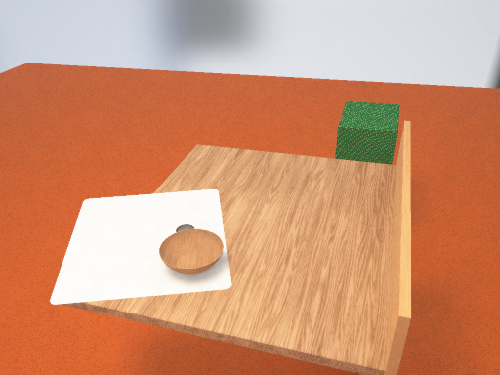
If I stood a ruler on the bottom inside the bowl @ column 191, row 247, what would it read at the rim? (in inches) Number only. 2
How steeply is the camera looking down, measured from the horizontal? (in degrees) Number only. 30
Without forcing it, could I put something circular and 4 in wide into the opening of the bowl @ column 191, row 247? Yes
